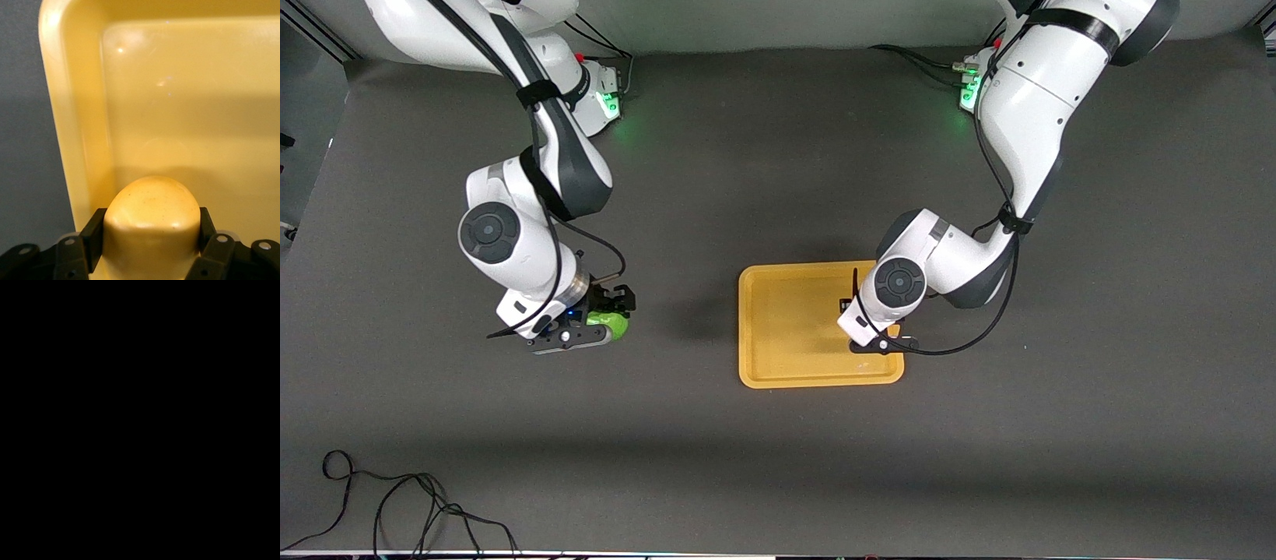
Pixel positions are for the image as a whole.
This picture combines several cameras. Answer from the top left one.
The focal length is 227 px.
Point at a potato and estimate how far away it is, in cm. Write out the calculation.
Pixel: (152, 218)
Edge pixels: (103, 227), (200, 227)
Apparent size = 200 - 103 = 97 px
Real size ≈ 5.6 cm
Distance = focal length * real size / apparent size = 227 * 5.6 / 97 = 13.1 cm
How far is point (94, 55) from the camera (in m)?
0.144
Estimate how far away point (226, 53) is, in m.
0.146
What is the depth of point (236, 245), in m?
0.115
